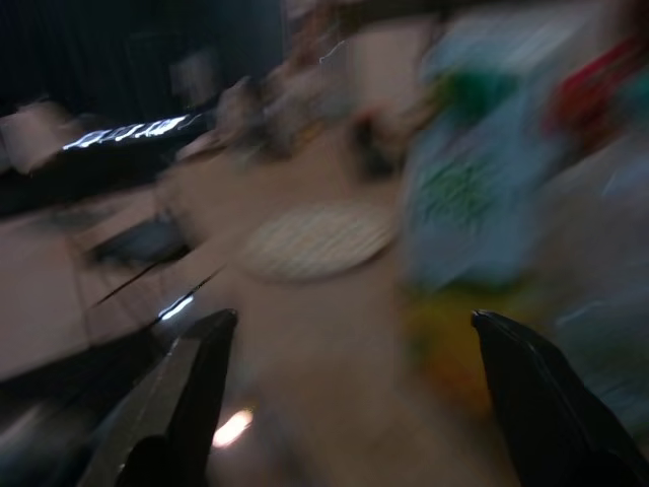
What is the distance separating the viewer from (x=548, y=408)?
7.3cm

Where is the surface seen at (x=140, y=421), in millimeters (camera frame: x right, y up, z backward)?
(-30, -30, -67)

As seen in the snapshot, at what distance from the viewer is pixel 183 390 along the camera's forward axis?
2.83 inches

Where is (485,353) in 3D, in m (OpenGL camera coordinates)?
(0.041, -0.029, -0.105)

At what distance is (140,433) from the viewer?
0.065 m

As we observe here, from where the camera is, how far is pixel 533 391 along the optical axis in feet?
0.258

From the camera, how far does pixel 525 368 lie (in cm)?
8.3

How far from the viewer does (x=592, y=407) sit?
70mm

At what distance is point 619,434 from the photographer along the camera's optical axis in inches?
2.59

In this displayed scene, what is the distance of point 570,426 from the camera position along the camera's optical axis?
0.225 ft

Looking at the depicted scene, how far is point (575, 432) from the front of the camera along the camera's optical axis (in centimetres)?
6.8

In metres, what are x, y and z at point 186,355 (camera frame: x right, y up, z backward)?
(-0.027, -0.023, -0.080)
